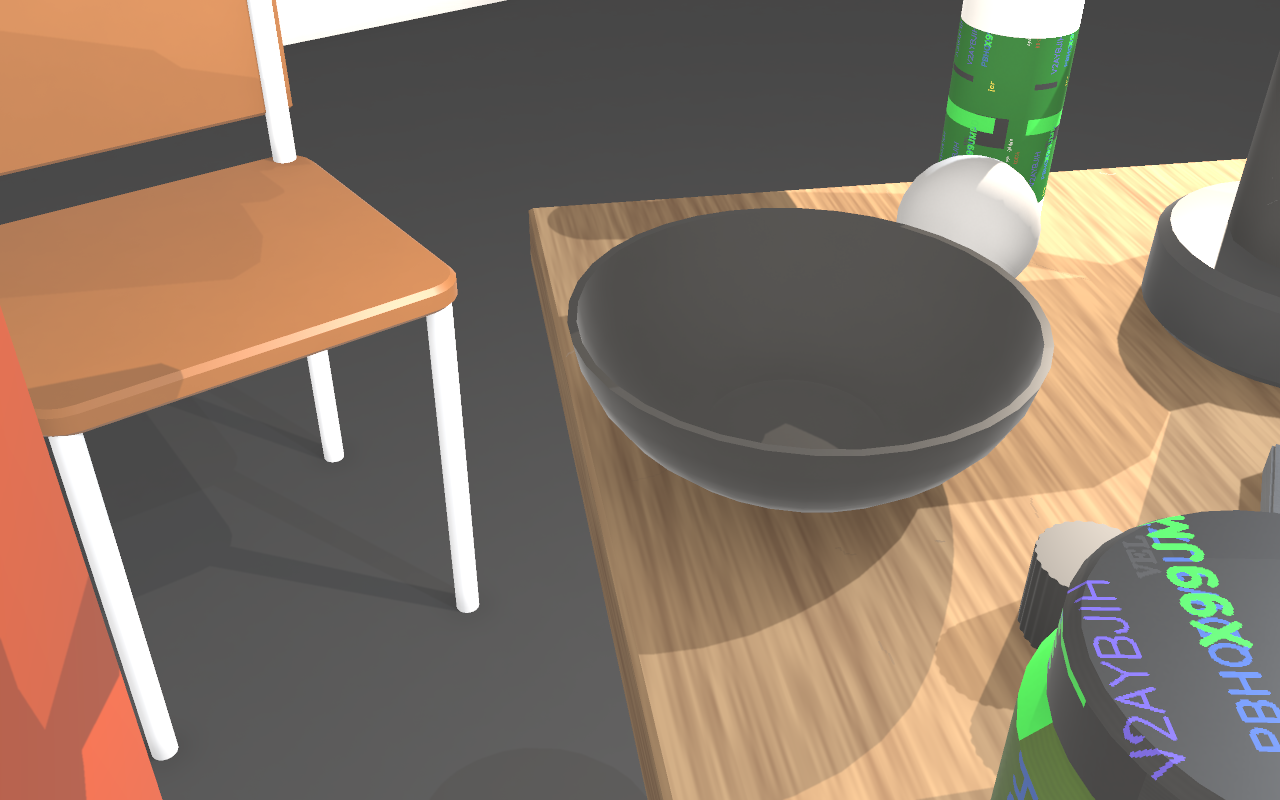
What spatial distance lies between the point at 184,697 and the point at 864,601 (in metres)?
1.235

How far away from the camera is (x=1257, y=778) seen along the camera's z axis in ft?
0.465

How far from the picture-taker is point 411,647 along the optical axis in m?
1.480

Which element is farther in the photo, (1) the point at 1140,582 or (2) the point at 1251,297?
(2) the point at 1251,297

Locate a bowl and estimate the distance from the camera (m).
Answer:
(808, 354), 0.460 m

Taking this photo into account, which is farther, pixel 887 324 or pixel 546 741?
pixel 546 741

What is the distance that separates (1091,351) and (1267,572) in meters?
0.321

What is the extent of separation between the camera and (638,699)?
1.106 feet

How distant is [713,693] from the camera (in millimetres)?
332

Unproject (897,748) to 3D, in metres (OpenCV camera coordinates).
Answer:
(0.066, 0.089, 0.318)

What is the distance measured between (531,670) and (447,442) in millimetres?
291

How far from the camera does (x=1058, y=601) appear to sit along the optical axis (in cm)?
33.3

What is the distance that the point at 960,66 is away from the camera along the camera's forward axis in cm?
52.6

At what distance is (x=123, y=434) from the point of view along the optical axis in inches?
72.08

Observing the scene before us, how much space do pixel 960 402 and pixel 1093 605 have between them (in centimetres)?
26.1

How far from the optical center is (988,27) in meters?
0.506

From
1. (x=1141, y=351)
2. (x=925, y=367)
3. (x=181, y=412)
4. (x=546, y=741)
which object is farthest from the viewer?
(x=181, y=412)

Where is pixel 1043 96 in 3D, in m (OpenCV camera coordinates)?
(0.168, -0.126, 0.516)
